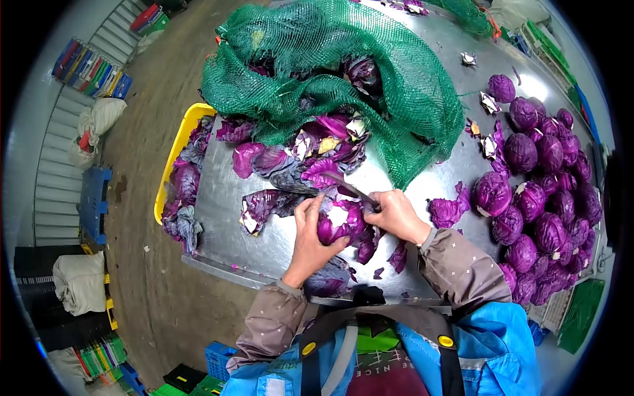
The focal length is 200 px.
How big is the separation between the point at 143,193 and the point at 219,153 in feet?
5.239

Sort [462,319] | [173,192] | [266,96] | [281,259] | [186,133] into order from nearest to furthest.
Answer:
[462,319] < [266,96] < [281,259] < [173,192] < [186,133]

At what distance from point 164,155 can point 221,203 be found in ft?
4.806

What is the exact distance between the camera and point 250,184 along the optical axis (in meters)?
0.465

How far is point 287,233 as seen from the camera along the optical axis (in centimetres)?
45.1

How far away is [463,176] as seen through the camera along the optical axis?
1.313 feet

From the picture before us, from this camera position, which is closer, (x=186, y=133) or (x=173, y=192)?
(x=173, y=192)

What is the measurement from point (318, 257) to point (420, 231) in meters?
0.171

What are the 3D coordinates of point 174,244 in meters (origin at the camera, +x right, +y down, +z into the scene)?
(-1.059, 0.327, 1.293)

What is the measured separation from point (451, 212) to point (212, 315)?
5.460ft

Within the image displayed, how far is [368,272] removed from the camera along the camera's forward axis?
0.416m

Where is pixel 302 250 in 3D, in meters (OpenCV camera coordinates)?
(-0.014, 0.081, 0.336)

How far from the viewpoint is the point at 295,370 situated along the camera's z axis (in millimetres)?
192

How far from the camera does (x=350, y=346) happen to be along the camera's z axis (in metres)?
0.182

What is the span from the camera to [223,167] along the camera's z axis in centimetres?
47.8

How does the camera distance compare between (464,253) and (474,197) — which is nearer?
(464,253)

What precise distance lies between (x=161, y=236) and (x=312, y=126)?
1626mm

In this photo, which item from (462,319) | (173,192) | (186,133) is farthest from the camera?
(186,133)

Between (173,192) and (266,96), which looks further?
(173,192)

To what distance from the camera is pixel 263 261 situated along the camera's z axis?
45.3 cm

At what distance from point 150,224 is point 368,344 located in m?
1.902

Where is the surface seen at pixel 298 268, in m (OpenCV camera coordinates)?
(-0.021, 0.111, 0.329)

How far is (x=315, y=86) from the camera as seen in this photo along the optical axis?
37.4cm
